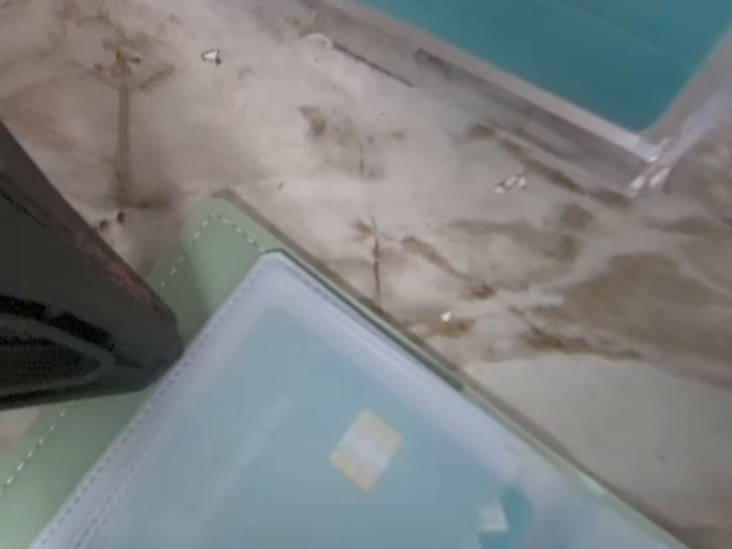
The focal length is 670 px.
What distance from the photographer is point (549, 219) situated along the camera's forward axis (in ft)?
0.47

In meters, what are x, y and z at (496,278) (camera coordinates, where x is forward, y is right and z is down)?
(0.138, 0.022, 0.001)

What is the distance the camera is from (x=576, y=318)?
139mm

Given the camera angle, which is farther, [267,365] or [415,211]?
[415,211]

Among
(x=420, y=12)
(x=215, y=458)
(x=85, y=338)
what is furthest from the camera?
(x=420, y=12)

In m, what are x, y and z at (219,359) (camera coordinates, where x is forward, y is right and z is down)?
(0.118, -0.026, 0.014)

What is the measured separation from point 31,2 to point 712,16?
0.411ft

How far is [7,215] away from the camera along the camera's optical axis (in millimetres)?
74

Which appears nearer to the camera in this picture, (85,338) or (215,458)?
(85,338)

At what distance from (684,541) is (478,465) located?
38 mm

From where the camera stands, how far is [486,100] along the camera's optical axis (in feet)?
0.47

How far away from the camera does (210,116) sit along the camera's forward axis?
5.39 inches

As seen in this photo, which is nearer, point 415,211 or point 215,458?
point 215,458

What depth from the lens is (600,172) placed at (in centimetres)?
14.5

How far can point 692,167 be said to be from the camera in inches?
5.89

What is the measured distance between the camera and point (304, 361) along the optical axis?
0.12m

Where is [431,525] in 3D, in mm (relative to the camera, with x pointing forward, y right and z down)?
(116, 9, 38)

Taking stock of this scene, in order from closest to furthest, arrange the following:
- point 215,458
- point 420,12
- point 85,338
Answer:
point 85,338, point 215,458, point 420,12

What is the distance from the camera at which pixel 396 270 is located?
5.33 inches

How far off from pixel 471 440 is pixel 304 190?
0.173 feet

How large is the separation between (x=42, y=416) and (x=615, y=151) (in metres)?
0.12

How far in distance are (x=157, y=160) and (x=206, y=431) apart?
5.3 cm

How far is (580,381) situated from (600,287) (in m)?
0.02
